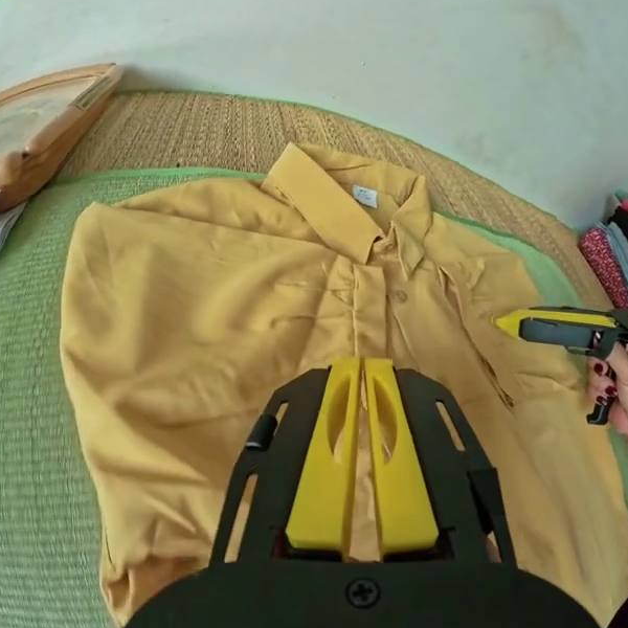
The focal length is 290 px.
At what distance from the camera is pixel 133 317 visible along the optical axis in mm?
168

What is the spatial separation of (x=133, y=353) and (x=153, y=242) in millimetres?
88

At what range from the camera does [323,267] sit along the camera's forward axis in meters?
0.242

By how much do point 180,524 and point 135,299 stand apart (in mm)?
134

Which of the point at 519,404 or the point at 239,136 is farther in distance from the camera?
the point at 239,136

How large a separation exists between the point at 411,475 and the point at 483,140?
78.2 cm

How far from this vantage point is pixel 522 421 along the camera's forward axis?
23.5cm

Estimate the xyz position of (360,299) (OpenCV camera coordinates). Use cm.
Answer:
(3.7, -1.2, 23.9)

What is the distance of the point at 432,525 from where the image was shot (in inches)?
2.04

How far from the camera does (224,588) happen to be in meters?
0.040

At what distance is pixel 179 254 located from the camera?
0.205m

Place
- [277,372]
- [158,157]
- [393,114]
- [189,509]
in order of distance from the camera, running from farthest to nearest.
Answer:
[393,114] > [158,157] > [277,372] > [189,509]

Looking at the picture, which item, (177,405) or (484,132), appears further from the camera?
(484,132)

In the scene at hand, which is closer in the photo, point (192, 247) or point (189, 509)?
point (189, 509)

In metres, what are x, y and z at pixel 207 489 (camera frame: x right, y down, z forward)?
(-0.054, 0.081, 0.121)

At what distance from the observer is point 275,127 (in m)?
0.391

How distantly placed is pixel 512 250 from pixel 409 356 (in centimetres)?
38.9

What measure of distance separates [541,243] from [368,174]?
1.817ft

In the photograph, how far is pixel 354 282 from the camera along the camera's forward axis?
0.810 ft

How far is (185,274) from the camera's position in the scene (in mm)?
199

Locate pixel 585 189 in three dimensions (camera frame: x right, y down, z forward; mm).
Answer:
(910, -501, 711)

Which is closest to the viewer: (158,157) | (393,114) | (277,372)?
(277,372)

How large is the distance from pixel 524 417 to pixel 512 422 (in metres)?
0.026
